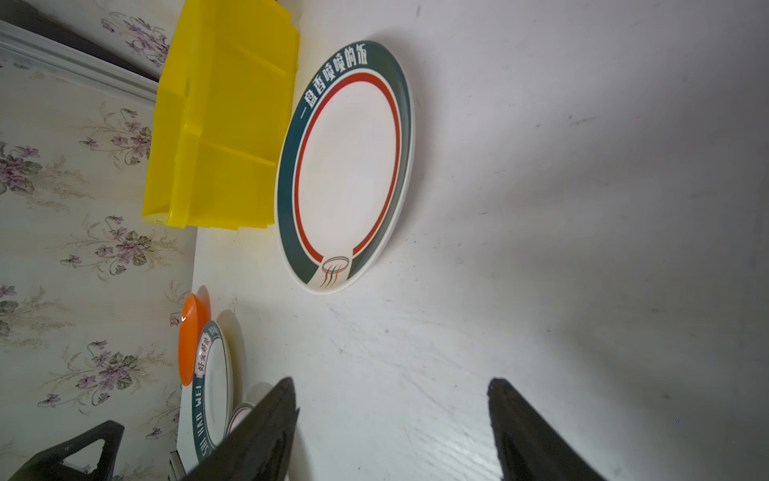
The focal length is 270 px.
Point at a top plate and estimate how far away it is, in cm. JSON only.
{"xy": [348, 146], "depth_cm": 22.6}
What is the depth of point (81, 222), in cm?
52.2
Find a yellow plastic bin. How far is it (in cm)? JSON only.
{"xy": [225, 89], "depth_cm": 25.3}
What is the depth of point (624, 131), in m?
0.102
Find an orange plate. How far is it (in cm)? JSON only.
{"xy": [196, 316], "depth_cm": 47.8}
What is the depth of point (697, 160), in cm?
8.8
